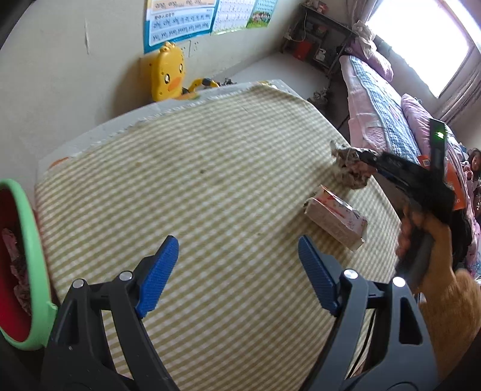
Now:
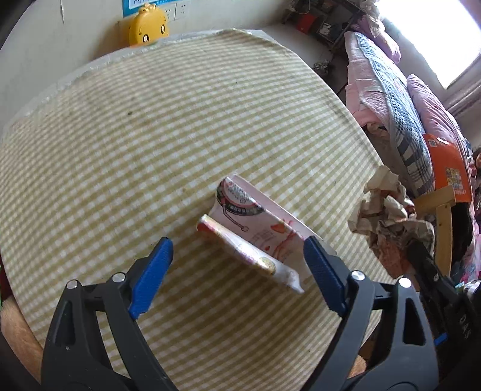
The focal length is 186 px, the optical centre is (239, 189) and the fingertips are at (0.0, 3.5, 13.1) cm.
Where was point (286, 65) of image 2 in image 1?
[307, 119]
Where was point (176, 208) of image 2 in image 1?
[255, 247]
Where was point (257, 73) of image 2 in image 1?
[289, 131]
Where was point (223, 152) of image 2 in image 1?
[280, 204]
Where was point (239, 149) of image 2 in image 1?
[289, 200]
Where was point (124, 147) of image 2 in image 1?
[206, 202]
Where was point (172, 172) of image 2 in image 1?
[248, 221]
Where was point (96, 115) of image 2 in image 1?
[168, 170]
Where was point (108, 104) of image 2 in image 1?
[178, 160]
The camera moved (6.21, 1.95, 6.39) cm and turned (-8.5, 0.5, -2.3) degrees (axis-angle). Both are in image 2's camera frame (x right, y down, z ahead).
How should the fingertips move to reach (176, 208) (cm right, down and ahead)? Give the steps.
Same point in image 1: (255, 247)
Lens distortion: small
Corrected for the turn = (255, 247) rotated by (8.5, -0.5, 2.3) degrees = (251, 218)
Parallax in x = 251 - 176 = 75 px
Pixels from centre = 251 - 239 = 12 px
Depth = (focal length × move right - pixels from centre × move ahead) / parallax = (186 × 6.21 - 12 × 6.39) / 75 = (1155.06 - 76.68) / 75 = 1078.38 / 75 = 14.4 cm
Right of the camera ≈ -5.1 cm
Down from the camera ≈ 1.6 cm
From the fingertips = (right, down, depth) - fingertips = (-5.1, 1.6, 14.4) - (0.0, 3.5, 13.1) = (-5.1, -1.9, 1.3) cm
If I closed now, would that point be between the fingertips? no
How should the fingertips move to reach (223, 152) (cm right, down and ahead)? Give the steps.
Same point in image 1: (280, 204)
Lens distortion: small
Corrected for the turn = (280, 204) rotated by (8.5, -0.5, 2.3) degrees = (278, 178)
Parallax in x = 278 - 223 = 55 px
Pixels from centre = 278 - 239 = 39 px
Depth = (focal length × move right - pixels from centre × move ahead) / parallax = (186 × 6.21 - 39 × 6.39) / 55 = (1155.06 - 249.21) / 55 = 905.85 / 55 = 16.5 cm
Right of the camera = (x - centre x) × depth / focal length = (223 - 239) × 16.5 / 186 = -1.4 cm
Down from the camera = (y - centre y) × depth / focal length = (152 - 189) × 16.5 / 186 = -3.3 cm
From the fingertips = (right, down, depth) - fingertips = (-1.4, -3.3, 16.5) - (0.0, 3.5, 13.1) = (-1.4, -6.8, 3.4) cm
If I closed now, would that point be between the fingertips? no
